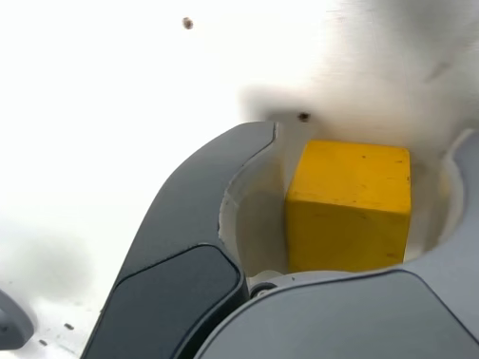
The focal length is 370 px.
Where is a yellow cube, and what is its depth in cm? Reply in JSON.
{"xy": [349, 197], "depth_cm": 12.0}
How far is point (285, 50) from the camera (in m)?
0.137
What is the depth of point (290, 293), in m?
0.060
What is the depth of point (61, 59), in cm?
16.8
